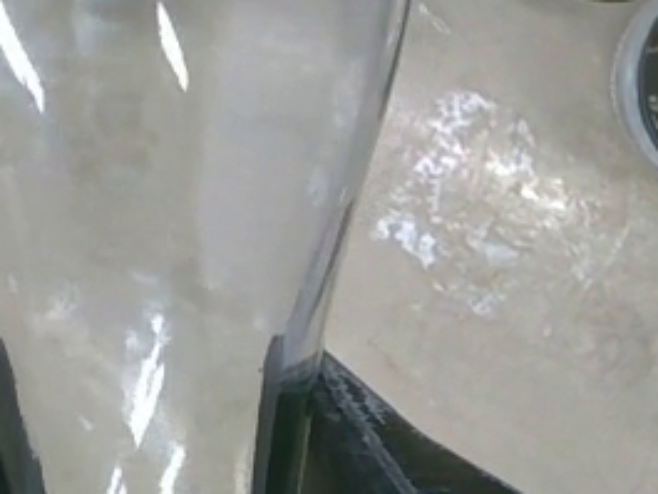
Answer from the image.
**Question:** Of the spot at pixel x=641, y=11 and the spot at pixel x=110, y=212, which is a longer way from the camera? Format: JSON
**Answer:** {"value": "spot at pixel x=641, y=11"}

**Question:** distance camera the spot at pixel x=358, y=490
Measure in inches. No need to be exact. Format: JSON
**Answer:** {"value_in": 4}

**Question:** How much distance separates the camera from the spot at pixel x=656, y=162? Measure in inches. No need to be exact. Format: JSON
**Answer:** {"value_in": 18}

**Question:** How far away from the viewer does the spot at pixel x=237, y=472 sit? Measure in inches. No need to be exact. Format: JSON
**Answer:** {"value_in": 5}

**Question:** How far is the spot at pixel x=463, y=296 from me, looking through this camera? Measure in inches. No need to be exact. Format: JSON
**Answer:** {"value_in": 19}

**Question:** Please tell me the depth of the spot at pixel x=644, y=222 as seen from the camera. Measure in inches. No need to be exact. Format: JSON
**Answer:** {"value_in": 19}

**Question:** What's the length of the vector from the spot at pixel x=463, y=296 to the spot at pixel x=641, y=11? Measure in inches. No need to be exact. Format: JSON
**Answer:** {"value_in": 5}

